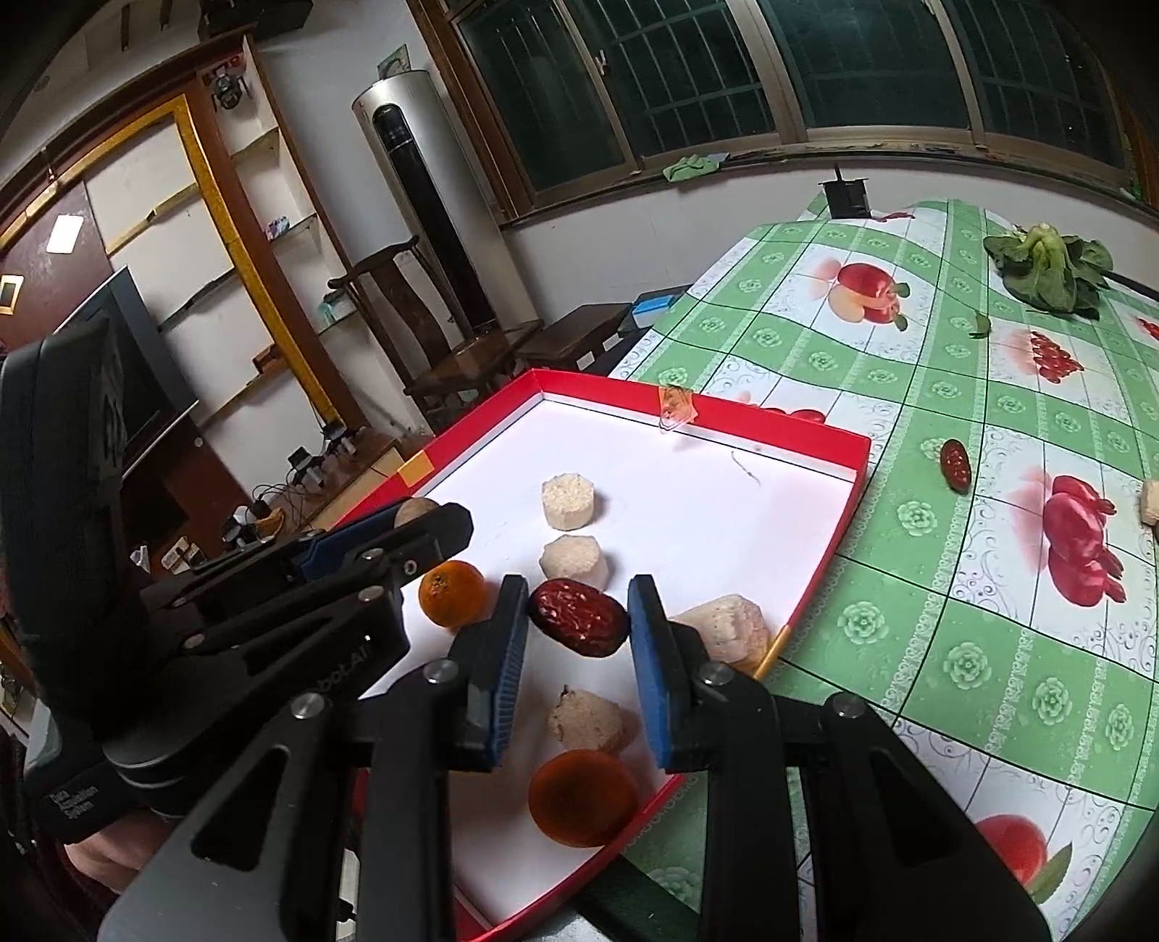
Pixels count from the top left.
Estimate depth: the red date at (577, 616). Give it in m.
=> 0.11 m
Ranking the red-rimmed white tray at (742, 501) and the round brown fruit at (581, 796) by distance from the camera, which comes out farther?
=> the red-rimmed white tray
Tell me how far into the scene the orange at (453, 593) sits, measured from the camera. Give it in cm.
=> 19 cm
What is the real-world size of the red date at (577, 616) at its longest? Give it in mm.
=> 26 mm
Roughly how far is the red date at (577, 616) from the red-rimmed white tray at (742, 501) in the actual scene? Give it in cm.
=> 14 cm
